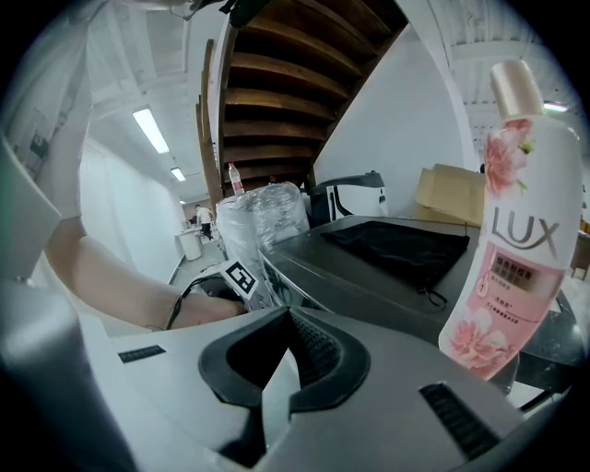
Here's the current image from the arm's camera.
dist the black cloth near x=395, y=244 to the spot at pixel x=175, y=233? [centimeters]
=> 435.3 cm
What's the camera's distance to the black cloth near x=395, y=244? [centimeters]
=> 28.9 cm
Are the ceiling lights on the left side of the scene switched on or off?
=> The ceiling lights are switched on.
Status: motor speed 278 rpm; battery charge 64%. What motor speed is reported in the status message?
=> 278 rpm
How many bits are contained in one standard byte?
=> Eight bits
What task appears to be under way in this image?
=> Apparently handling objects with a gripper
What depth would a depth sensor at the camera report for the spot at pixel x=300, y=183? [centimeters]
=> 211.8 cm
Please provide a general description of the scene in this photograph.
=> The photograph is a wide-angle view of an indoor space with white walls, a wooden staircase and ceiling lights. A pink-and-white bottle stands on the right, near a dark surface with a black item lying on it. A gripper occupies the foreground, a forearm is visible on the left, and a person appears in the distant background.
